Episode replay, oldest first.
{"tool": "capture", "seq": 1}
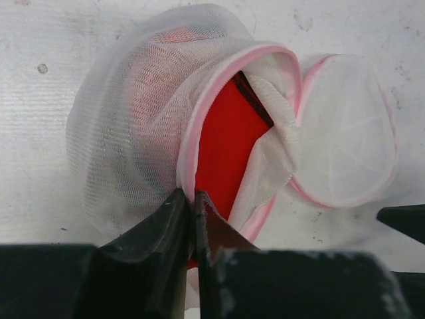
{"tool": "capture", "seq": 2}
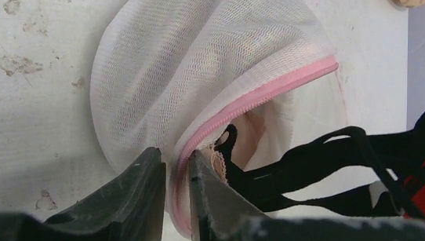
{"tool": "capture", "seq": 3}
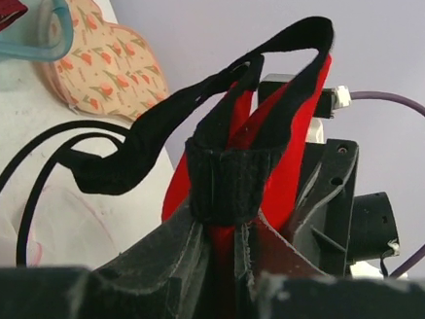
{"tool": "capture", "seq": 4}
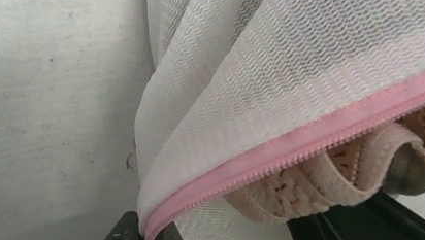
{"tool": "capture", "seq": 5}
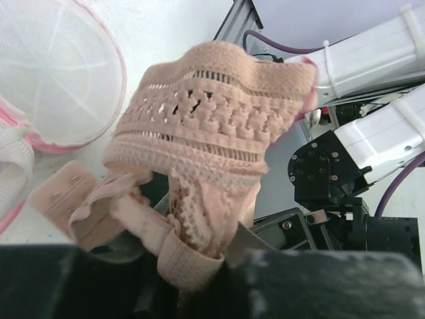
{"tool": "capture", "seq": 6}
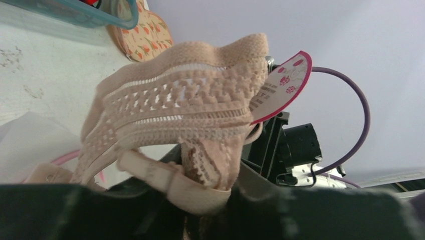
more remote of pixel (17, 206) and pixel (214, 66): pixel (214, 66)
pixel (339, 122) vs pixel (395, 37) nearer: pixel (395, 37)
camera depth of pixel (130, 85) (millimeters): 83
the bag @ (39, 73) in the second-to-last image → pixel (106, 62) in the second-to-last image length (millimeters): 81
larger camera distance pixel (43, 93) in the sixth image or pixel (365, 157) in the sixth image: pixel (365, 157) in the sixth image
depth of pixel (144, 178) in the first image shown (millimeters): 147
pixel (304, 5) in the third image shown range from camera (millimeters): 763
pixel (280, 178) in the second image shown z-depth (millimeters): 244
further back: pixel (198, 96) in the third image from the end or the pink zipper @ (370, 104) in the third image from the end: pixel (198, 96) in the third image from the end
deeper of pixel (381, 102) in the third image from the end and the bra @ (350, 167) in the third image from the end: bra @ (350, 167) in the third image from the end
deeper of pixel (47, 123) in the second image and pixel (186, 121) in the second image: pixel (47, 123) in the second image
